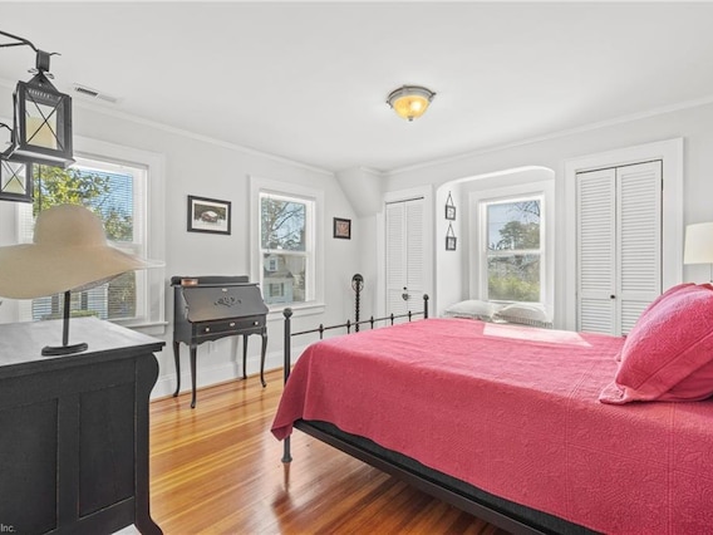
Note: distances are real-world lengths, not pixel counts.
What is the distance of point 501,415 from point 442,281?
3153 millimetres

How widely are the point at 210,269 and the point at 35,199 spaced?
1420 millimetres

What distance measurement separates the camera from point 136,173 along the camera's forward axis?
3.41 meters

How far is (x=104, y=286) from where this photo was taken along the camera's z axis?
10.6 feet

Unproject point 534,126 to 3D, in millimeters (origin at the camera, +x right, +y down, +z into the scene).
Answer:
(1627, -1290, 3340)

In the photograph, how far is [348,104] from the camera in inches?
116

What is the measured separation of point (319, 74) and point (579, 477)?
2548 mm

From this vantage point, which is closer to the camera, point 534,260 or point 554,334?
point 554,334

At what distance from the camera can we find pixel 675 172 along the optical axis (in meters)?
2.88

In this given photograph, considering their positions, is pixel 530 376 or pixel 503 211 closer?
pixel 530 376

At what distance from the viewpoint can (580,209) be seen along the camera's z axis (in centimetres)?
339

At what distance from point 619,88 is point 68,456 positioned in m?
3.65

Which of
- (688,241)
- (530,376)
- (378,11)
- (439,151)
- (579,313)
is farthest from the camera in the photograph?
(439,151)

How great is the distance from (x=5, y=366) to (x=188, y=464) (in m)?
1.52

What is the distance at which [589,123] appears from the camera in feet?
10.7

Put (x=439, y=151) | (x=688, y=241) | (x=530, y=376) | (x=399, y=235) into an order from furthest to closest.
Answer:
(x=399, y=235) → (x=439, y=151) → (x=688, y=241) → (x=530, y=376)

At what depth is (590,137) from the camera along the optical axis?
3.33 meters

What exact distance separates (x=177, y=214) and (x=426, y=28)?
2.74 meters

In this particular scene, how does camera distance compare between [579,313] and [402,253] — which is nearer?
[579,313]

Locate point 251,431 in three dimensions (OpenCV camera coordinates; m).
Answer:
(-0.75, 1.18, 2.73)

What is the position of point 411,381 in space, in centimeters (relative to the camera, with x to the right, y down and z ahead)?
(25, 52, 171)

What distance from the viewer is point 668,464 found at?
1.06 m

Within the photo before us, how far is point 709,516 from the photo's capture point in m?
0.99
